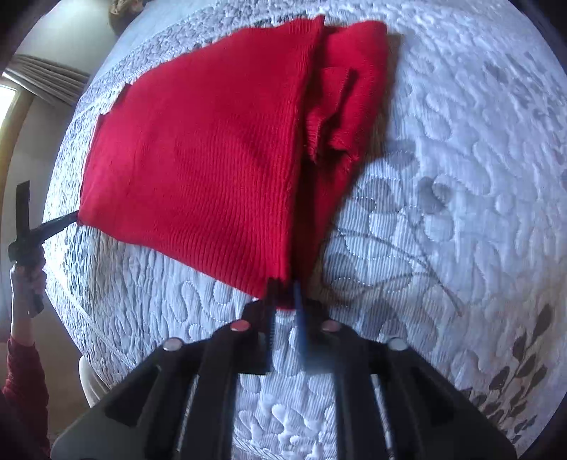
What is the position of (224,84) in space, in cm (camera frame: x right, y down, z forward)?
(-5.5, -13.8, 16.2)

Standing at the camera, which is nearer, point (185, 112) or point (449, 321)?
point (449, 321)

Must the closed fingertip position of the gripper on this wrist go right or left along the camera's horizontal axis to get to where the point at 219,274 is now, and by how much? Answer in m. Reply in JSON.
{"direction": "left", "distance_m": 0.044}

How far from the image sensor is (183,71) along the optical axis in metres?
0.199

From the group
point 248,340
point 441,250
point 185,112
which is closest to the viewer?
point 248,340

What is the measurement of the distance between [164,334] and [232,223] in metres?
0.141

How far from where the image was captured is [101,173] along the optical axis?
0.228 meters

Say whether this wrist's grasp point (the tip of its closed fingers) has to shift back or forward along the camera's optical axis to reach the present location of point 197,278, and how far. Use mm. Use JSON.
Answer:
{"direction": "forward", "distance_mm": 36}

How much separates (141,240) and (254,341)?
166mm

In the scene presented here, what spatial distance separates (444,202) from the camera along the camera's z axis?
0.102 m

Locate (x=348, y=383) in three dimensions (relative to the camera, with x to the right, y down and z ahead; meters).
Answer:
(0.018, 0.043, 0.049)

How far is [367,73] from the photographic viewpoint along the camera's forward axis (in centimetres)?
11.1

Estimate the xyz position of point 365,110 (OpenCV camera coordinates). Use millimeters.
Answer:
(50, -75, 112)

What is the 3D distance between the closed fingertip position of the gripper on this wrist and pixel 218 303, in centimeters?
5.9

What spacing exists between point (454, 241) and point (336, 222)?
0.245ft

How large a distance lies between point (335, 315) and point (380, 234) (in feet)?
0.178

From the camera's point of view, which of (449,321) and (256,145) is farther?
(256,145)

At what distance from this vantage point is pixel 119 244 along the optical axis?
0.714 ft

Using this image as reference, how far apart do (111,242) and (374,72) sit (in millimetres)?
341

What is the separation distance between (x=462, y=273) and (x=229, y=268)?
144mm

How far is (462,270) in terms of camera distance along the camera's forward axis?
93mm

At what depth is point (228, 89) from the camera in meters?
0.159

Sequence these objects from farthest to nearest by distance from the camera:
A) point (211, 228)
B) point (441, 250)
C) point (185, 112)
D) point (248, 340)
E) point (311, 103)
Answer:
1. point (185, 112)
2. point (211, 228)
3. point (311, 103)
4. point (441, 250)
5. point (248, 340)

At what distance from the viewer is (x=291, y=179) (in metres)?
0.123

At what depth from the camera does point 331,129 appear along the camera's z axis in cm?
11.6

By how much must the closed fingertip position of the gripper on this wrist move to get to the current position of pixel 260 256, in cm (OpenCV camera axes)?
(-1.5, -2.2, 0.2)
